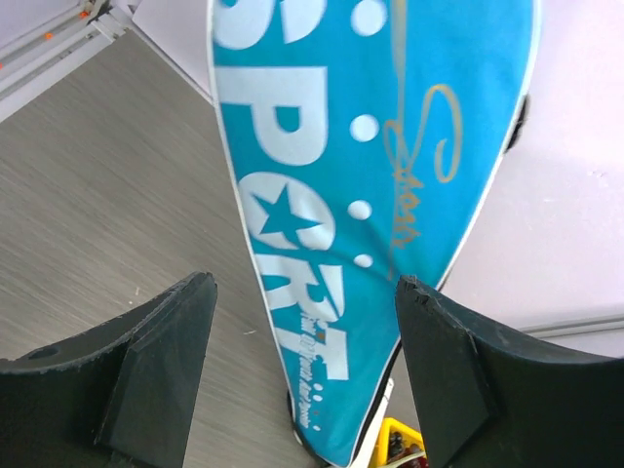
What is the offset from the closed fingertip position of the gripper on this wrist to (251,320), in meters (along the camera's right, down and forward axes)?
(-0.096, 0.117, 0.467)

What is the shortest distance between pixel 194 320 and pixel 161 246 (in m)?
0.459

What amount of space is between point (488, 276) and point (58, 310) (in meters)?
0.852

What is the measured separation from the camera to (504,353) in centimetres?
7.2

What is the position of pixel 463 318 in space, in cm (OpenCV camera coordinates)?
(3.8, 2.1, 9.7)

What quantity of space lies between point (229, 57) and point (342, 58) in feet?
0.269

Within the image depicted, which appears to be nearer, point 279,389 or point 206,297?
point 206,297

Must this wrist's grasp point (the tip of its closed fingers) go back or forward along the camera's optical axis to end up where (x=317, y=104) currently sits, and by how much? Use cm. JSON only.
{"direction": "forward", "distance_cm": 12.3}

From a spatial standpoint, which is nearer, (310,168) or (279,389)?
(310,168)

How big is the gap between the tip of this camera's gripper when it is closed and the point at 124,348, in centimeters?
7.9

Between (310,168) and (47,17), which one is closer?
(310,168)

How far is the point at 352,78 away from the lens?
25.6 centimetres

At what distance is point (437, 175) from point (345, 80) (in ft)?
0.310

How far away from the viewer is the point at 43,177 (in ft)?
1.526

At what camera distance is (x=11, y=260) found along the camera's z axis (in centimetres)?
41.7

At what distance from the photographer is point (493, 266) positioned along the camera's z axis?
88.0 cm

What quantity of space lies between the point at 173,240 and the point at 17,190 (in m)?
0.194

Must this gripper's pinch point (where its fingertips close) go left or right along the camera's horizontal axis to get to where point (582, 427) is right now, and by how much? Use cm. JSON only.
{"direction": "right", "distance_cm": 4.2}

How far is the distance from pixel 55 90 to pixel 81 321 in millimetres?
311

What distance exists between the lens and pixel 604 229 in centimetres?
72.6

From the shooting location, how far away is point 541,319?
97.6 centimetres

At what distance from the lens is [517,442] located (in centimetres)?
6.8

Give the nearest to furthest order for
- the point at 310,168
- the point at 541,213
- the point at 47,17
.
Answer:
the point at 310,168 → the point at 47,17 → the point at 541,213

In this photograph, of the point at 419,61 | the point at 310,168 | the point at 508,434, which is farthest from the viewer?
the point at 310,168

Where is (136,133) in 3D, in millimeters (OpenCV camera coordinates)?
(-267, -155, 574)

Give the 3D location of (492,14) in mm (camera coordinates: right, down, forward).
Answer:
(106, -131, 223)

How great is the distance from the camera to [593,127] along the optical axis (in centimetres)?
59.0
